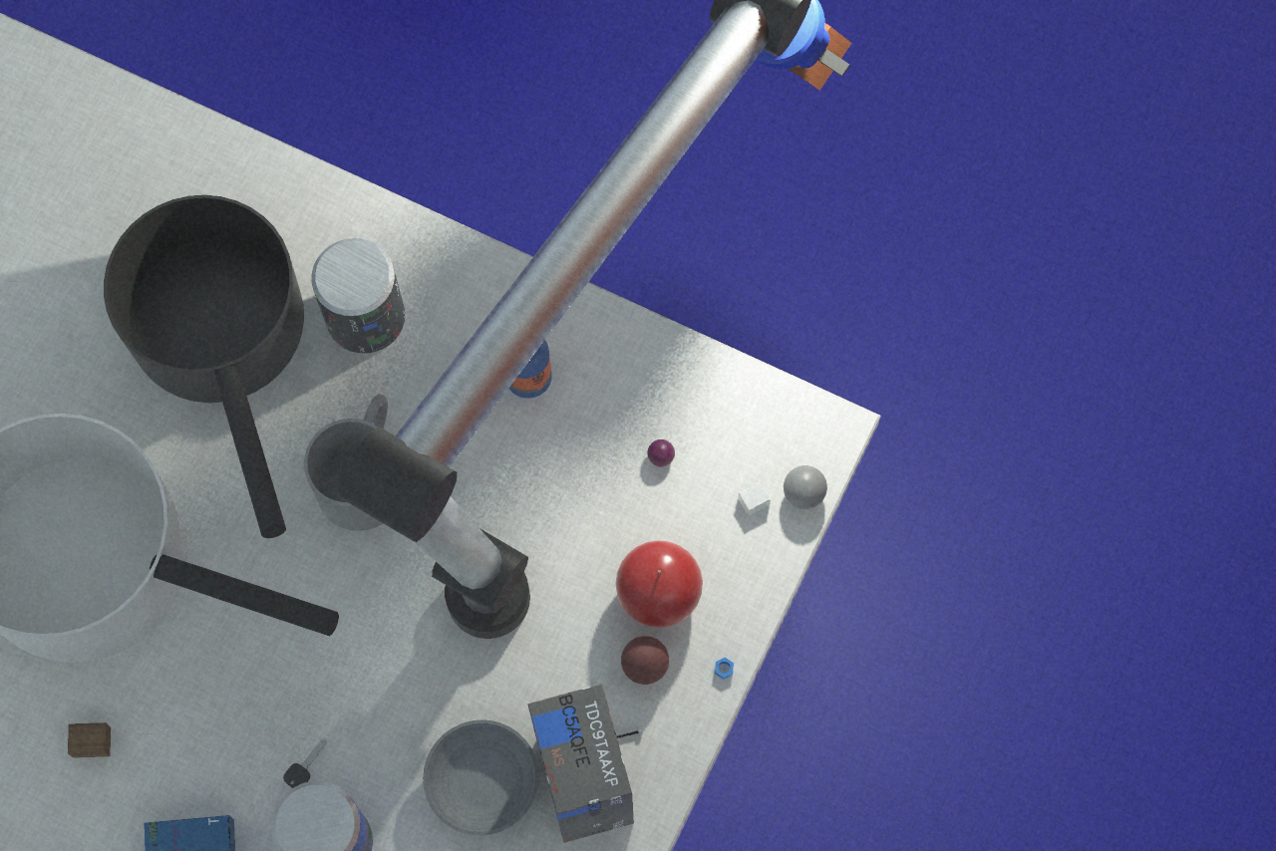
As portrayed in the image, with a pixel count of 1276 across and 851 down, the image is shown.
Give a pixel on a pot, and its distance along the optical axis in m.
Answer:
(100, 545), 2.287 m

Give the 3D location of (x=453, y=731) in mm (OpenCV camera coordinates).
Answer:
(-162, 268, 2210)

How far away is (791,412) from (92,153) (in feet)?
2.327

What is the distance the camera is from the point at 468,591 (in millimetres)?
2144

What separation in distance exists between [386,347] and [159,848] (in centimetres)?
50.1

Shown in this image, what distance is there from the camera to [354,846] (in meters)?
2.104

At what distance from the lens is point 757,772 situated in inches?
120.32

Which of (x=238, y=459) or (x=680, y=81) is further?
(x=238, y=459)

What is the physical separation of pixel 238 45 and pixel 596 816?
5.144 ft

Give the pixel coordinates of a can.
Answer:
(358, 295)

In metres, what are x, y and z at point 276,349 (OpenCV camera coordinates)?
(-0.327, -0.069, 2.287)

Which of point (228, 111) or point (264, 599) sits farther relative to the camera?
point (228, 111)

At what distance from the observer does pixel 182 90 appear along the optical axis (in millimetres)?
3334

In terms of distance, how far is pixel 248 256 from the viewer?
2.371 metres

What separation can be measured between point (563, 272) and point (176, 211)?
1.974 feet

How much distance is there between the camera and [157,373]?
227.6 centimetres

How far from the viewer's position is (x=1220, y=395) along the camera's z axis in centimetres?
319.7

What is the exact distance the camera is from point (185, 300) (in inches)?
92.84

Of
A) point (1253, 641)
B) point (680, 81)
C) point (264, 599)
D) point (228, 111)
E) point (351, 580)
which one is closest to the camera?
point (680, 81)
